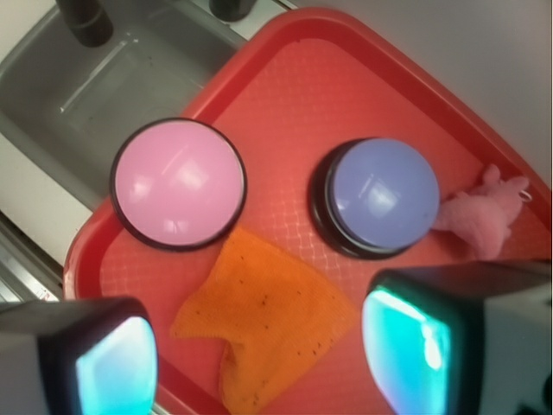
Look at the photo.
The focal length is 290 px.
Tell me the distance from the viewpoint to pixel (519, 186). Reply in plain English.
Depth: 8.0 inches.
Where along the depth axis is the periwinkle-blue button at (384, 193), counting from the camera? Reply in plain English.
6.9 inches, roughly.
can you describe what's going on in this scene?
a red tray sits beside a grey sink, holding two round dome-topped buttons, one pink and one periwinkle blue, plus an orange cloth and a small pink plush toy. two dark gripper fingers with glowing blue-green pads reach in from the bottom corners.
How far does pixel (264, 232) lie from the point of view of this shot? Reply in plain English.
Depth: 7.9 inches.
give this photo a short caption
tray of odds and ends by a sink
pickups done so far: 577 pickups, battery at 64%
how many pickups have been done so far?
577 pickups have been done so far.
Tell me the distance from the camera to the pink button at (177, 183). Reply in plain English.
The depth is 6.4 inches.
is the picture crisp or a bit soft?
it's a bit soft and hazy, though you can still make out the main objects.
